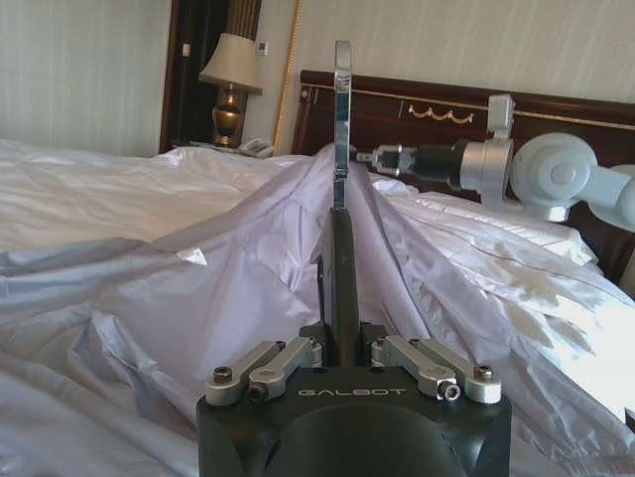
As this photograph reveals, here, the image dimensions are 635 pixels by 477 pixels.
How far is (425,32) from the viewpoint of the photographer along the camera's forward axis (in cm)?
205.1

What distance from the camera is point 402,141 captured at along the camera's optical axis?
215.0 cm

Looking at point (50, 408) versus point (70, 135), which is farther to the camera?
point (70, 135)

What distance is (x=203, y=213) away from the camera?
993 millimetres

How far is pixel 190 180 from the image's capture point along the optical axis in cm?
135.3

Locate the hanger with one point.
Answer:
(342, 249)

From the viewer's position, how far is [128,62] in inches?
132.37

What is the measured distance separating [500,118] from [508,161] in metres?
0.054

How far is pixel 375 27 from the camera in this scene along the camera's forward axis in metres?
2.228

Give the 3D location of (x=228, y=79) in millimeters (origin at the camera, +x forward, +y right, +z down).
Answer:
(2553, -595, -1076)

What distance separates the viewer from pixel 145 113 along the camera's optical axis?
11.854 feet

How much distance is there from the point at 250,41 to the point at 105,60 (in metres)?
1.480

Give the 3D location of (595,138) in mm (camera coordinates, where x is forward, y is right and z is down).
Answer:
(1613, 1150, -435)

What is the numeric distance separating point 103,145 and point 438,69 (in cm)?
287.7

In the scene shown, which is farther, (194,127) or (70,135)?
(194,127)

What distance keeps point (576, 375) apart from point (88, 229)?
2.839ft

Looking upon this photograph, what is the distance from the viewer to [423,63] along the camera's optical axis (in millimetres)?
2076

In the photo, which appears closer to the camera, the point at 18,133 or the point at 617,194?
the point at 617,194
